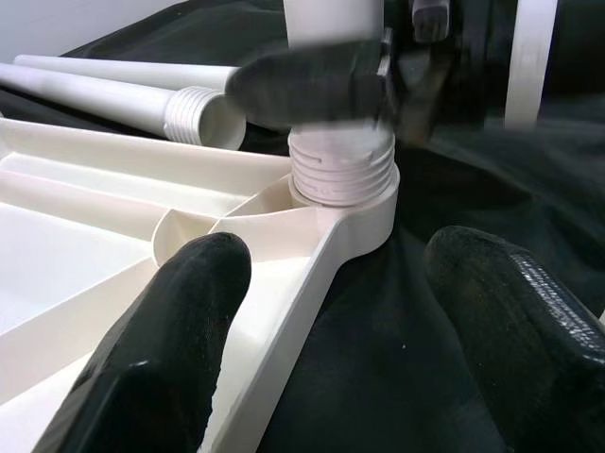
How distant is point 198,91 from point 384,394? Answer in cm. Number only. 23.1
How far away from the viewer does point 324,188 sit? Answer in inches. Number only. 7.3
